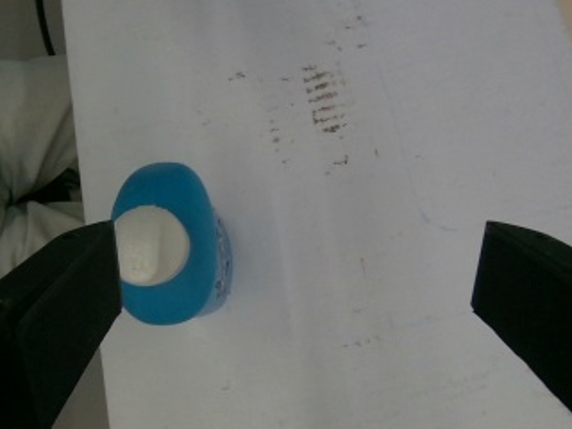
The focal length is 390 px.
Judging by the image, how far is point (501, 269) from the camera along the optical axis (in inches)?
3.55

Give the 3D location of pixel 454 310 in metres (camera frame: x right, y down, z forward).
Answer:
(0.148, 0.084, 0.353)

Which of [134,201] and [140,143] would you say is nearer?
[134,201]

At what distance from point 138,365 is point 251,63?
296 mm

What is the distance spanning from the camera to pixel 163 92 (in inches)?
14.35

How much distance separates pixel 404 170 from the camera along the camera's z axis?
0.37 meters

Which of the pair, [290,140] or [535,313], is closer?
[535,313]

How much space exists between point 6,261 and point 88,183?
179 mm

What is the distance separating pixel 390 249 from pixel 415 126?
0.12 metres

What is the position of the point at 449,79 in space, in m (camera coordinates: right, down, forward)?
(0.160, -0.133, 0.392)

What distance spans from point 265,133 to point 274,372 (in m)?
0.21

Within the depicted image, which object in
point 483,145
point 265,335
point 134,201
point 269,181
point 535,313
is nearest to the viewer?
point 535,313

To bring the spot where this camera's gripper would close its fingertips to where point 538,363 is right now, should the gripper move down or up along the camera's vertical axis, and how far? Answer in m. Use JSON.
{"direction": "down", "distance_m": 0.024}

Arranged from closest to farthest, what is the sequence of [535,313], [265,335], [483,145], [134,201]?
[535,313] → [134,201] → [265,335] → [483,145]

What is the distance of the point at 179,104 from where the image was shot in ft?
1.19

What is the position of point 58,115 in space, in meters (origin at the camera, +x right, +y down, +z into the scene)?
(-0.299, -0.130, 0.488)

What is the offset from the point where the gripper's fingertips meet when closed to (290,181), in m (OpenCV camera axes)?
(0.002, -0.037, 0.247)

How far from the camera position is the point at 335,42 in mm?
389

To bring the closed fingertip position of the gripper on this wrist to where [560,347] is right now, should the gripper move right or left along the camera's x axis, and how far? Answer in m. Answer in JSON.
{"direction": "right", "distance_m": 0.050}

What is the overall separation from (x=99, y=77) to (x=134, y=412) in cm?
30.5

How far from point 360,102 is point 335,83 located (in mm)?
31

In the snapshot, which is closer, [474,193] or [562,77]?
[474,193]

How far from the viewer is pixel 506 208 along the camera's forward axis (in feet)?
1.23

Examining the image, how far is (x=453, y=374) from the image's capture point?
34.3 centimetres

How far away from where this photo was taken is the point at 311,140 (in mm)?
368

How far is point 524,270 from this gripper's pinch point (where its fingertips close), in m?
0.06

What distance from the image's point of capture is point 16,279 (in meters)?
0.07
